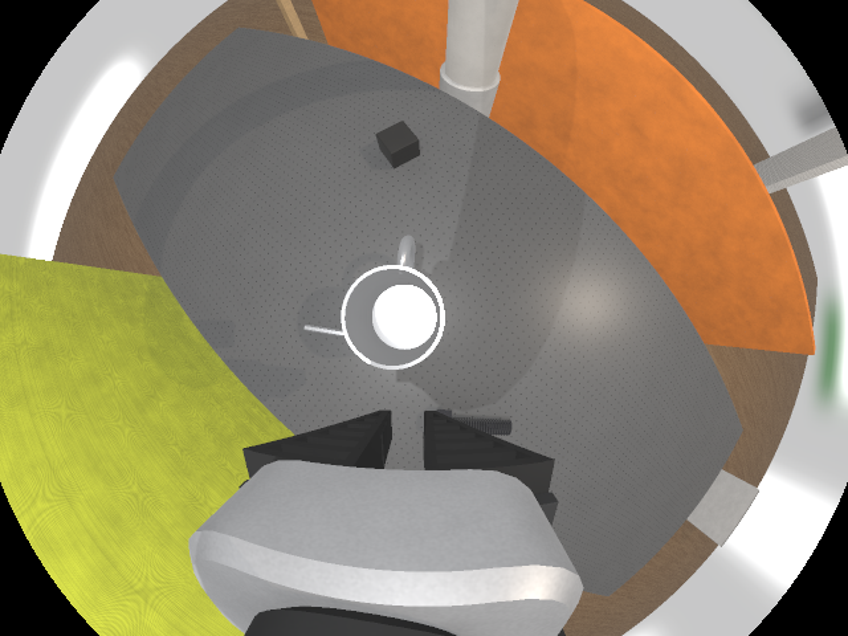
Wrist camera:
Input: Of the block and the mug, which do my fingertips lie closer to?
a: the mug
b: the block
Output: a: the mug
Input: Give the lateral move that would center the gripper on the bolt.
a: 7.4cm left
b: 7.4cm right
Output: b: 7.4cm right
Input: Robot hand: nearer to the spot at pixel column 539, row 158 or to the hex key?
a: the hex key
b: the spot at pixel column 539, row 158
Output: a: the hex key
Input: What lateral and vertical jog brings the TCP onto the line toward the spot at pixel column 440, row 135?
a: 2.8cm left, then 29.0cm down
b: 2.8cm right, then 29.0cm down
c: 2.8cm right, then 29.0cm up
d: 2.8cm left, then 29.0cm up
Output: c: 2.8cm right, then 29.0cm up
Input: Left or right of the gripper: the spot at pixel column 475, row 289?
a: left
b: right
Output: b: right
